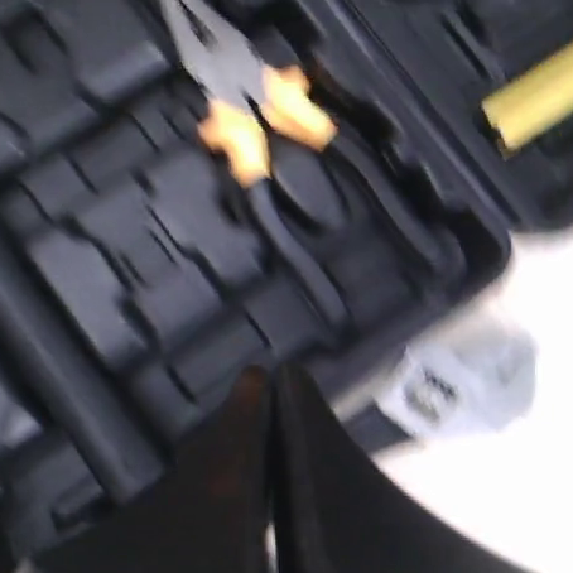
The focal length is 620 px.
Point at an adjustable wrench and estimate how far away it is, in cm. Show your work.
Pixel: (460, 381)
Edges: (440, 339), (480, 431)
Size in pixels = sqrt((480 - 440)^2 + (431 - 339)^2) = 100 px
Real size: about 3.7 cm
Depth = focal length * real size / size in pixels = 620 * 3.7 / 100 = 22.9 cm
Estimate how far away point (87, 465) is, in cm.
21.9
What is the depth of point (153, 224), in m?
0.22
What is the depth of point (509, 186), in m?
0.23
